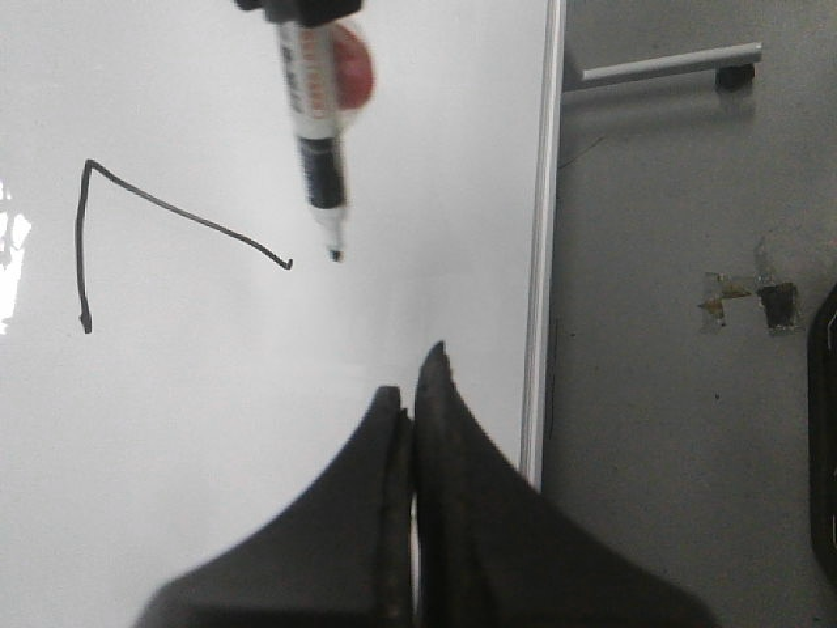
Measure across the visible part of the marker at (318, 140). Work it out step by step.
True size ~ 1.4 cm
Edge pixels: (298, 142), (339, 138)
Apparent size = sqrt((339 - 298)**2 + (142 - 138)**2) = 41 px
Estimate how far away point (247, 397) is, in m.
0.328
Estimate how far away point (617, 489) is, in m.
1.048
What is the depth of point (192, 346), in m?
0.322
